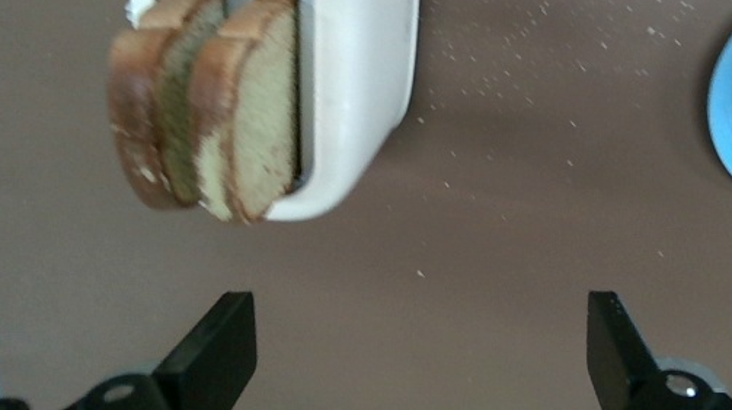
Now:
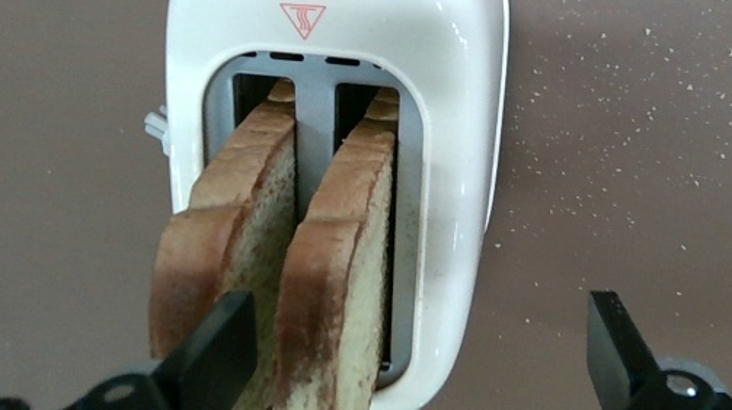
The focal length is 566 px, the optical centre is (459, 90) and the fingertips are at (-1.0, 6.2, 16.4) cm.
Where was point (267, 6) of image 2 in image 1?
out of view
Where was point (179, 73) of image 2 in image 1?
out of view
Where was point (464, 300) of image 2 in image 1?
[361, 129]
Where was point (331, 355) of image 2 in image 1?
[226, 119]
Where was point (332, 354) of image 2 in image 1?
[227, 118]
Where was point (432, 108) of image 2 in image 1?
out of view
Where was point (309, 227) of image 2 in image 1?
[215, 39]
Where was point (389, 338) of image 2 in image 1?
[300, 155]
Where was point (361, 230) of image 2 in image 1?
[255, 46]
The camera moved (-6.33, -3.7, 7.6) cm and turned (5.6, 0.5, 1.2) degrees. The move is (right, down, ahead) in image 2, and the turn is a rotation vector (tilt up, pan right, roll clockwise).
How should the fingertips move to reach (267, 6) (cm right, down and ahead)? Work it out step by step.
In image 1: out of view, so can't triangulate
Depth by eye ~ 20.5 cm
Right of the camera = (x - centre x) * depth / focal length = (267 - 459) * 20.5 / 566 = -7.0 cm
Down from the camera = (y - centre y) * depth / focal length = (6 - 90) * 20.5 / 566 = -3.0 cm
From the fingertips = (right, down, depth) - fingertips = (-7.0, -3.0, 20.5) - (-1.0, 6.2, 16.4) = (-6.0, -9.2, 4.1) cm
Between the fingers? no
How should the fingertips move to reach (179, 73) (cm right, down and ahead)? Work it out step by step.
In image 1: out of view, so can't triangulate
Depth by eye ~ 21.8 cm
Right of the camera = (x - centre x) * depth / focal length = (179 - 459) * 21.8 / 566 = -10.8 cm
Down from the camera = (y - centre y) * depth / focal length = (73 - 90) * 21.8 / 566 = -0.7 cm
From the fingertips = (right, down, depth) - fingertips = (-10.8, -0.7, 21.8) - (-1.0, 6.2, 16.4) = (-9.8, -6.9, 5.4) cm
Between the fingers? no
